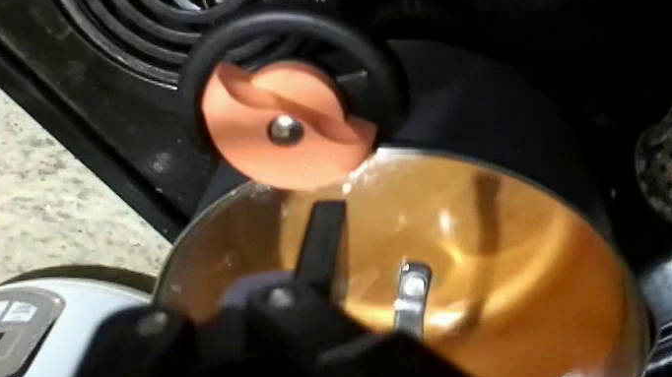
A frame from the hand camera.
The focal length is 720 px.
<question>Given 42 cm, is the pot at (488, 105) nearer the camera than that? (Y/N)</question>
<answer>Y</answer>
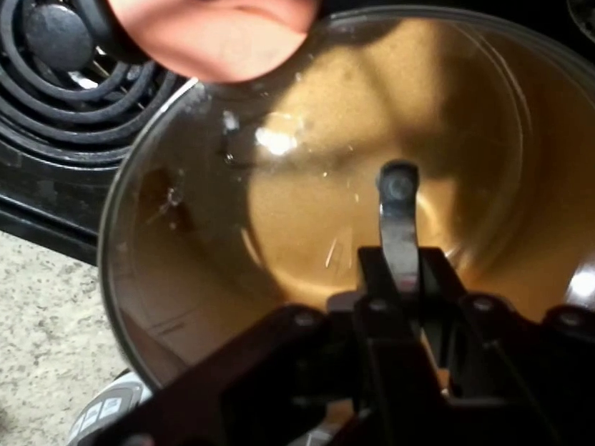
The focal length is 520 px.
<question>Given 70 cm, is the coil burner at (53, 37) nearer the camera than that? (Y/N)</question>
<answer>Y</answer>
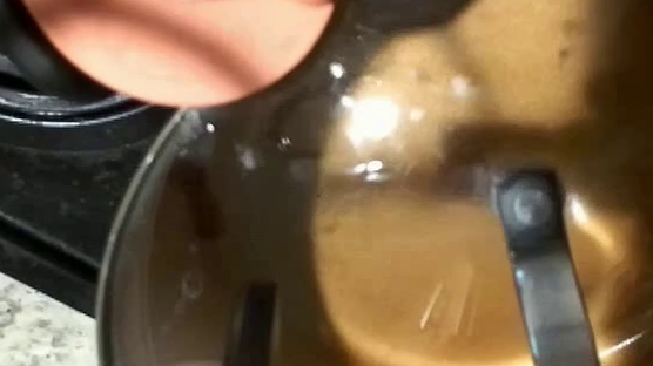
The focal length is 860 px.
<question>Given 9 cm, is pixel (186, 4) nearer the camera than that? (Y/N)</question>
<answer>N</answer>
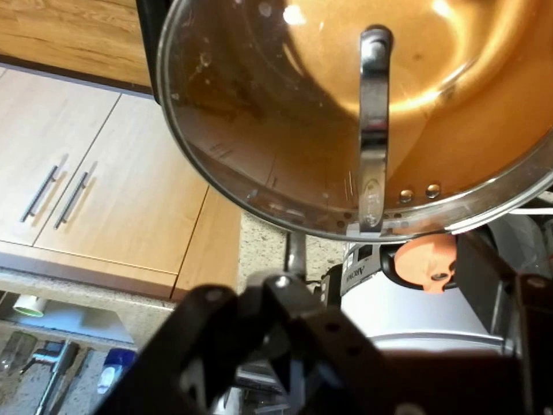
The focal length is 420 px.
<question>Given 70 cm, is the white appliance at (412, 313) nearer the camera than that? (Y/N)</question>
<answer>Y</answer>
